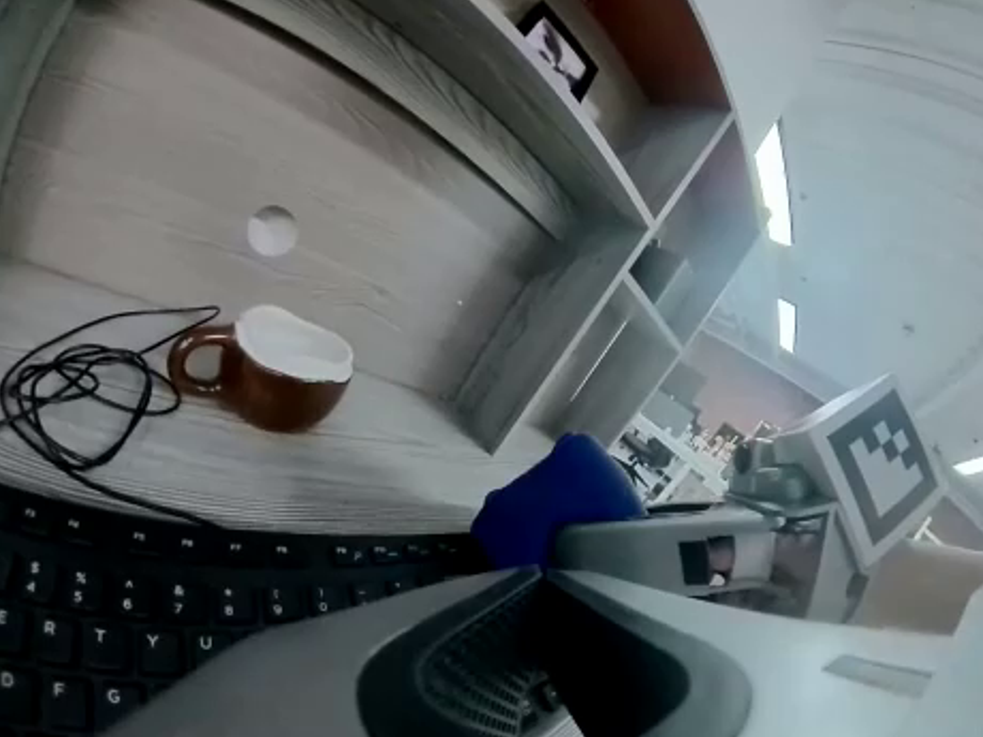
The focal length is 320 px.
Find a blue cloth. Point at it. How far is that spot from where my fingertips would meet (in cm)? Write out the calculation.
Where the fingertips would meet: pixel (559, 563), depth ≈ 11.0 cm
Blue cloth: pixel (573, 485), depth ≈ 17.5 cm
Ahead = object depth - fingertip depth = 17.5 - 11.0 = 6.5 cm
Right of the fingertips ≈ 1.2 cm
Down from the fingertips ≈ -1.4 cm
Distance = √(ahead² + right² + down²) = √(6.5² + 1.2² + (-1.4)²) = 6.8 cm
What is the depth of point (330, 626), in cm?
6.2
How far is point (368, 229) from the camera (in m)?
0.292
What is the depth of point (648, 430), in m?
2.668
